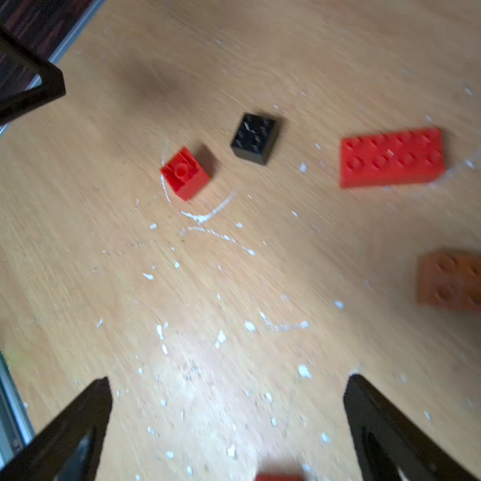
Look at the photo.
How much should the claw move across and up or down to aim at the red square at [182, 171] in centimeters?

Shift it 3.6 cm left and 3.0 cm up.

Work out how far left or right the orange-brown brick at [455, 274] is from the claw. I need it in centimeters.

Around 14.1 cm right.

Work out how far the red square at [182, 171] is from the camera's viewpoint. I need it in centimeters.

The red square at [182, 171] sits about 24.3 cm away.

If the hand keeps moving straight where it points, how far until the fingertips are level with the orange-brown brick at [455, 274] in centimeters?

7.6 cm forward.

